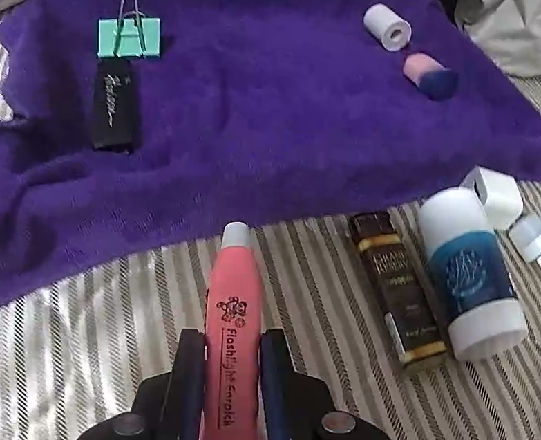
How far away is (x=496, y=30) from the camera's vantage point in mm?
343

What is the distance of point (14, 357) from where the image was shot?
139 millimetres

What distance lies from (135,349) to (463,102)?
0.289m

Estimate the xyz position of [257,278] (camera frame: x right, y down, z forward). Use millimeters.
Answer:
(-4, 18, 130)

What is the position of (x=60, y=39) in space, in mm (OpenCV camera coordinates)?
(-136, -122, 238)

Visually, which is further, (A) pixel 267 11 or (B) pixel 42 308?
(A) pixel 267 11

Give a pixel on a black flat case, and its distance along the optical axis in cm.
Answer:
(114, 104), 21.1 cm

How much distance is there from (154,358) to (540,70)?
0.441m

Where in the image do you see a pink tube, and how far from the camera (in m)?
(229, 342), 0.114 m

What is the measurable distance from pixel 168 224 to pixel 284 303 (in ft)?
0.193

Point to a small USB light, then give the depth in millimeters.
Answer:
(534, 242), 206 millimeters

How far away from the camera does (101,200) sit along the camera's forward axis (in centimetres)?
15.3

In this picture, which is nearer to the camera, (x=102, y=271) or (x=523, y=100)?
(x=102, y=271)

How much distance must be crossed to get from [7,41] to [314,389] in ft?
0.910

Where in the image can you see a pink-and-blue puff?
(427, 76)

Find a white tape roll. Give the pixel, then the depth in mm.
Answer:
(385, 28), 309 mm

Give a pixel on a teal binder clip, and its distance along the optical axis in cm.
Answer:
[129,34], 24.9 cm

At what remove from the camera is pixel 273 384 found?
0.093 m

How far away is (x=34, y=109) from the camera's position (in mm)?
169

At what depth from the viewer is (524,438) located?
15.2 cm

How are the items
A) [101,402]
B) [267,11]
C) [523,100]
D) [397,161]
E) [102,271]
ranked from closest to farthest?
[101,402] < [102,271] < [397,161] < [523,100] < [267,11]

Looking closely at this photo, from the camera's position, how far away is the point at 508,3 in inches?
12.65

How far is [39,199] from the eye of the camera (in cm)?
14.2
